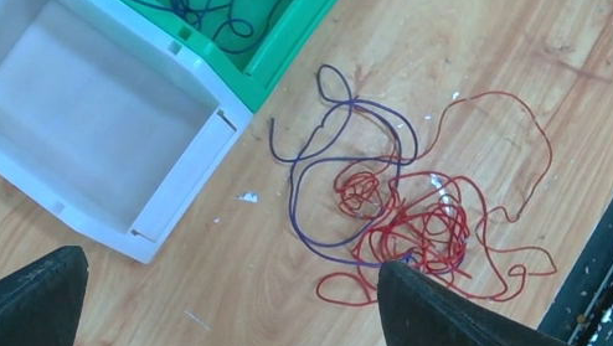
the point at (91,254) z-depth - 359 millimeters
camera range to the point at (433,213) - 393 millimeters
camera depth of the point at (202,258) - 370 millimeters
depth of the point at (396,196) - 394 millimeters
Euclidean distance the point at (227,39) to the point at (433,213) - 191 millimeters
